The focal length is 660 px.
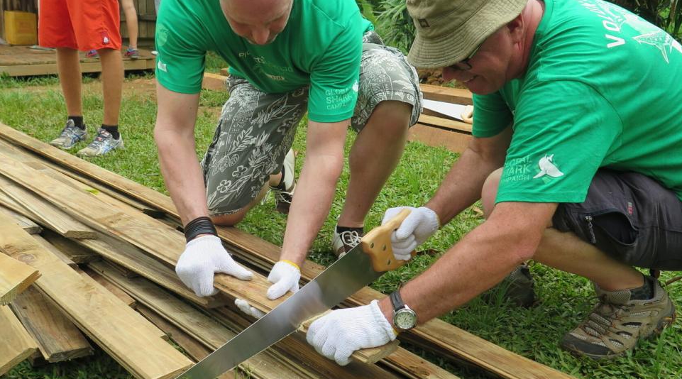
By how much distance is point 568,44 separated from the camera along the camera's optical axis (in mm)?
2118

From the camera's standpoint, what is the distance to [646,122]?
2.23 meters

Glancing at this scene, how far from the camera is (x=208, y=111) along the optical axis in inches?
276

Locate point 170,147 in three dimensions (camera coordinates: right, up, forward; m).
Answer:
(-0.74, 0.18, 2.84)

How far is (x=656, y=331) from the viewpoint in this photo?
2.71 meters

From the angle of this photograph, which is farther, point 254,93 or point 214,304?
point 254,93

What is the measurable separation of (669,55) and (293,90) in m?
1.76

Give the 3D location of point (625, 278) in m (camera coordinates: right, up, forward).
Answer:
(1.12, -0.35, 2.61)

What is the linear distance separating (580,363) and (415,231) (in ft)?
2.67

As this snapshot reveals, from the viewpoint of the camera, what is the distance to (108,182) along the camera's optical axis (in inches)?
160

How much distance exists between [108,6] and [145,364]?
392 cm

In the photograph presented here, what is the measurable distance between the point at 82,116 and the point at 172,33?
132 inches

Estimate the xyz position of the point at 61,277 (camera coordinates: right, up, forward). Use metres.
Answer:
(-1.12, -0.35, 2.63)

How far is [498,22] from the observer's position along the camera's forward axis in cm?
204

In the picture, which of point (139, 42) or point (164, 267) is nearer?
point (164, 267)

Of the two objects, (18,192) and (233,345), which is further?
(18,192)

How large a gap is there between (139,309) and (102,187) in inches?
61.1

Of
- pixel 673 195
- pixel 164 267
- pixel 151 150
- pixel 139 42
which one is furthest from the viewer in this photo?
pixel 139 42

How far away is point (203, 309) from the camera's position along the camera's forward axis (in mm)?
2782

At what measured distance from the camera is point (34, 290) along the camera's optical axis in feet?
8.82

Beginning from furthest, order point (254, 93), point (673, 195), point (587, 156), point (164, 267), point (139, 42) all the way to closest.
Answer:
1. point (139, 42)
2. point (254, 93)
3. point (164, 267)
4. point (673, 195)
5. point (587, 156)

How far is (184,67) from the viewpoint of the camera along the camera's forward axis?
2795 mm

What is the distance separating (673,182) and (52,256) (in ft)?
8.17
